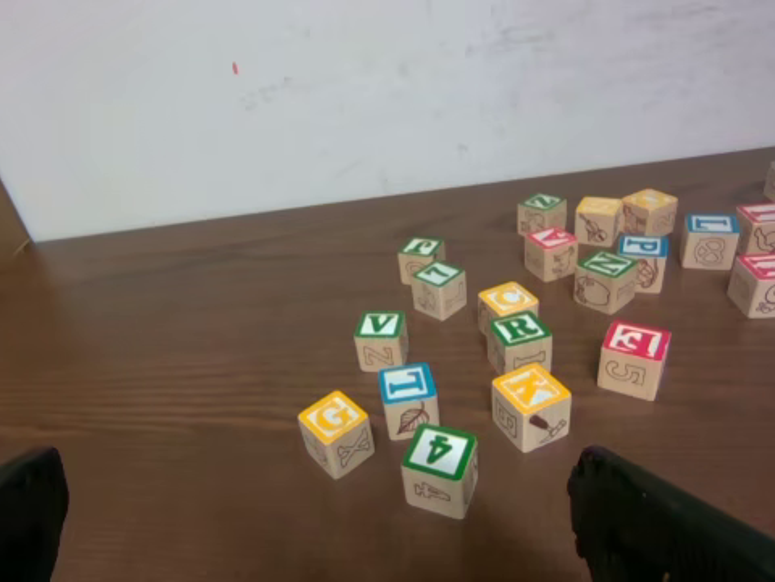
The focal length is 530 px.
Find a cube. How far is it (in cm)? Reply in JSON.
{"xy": [530, 395], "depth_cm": 27.6}
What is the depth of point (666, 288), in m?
0.372
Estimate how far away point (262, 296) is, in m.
0.477
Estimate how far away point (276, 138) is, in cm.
59.5
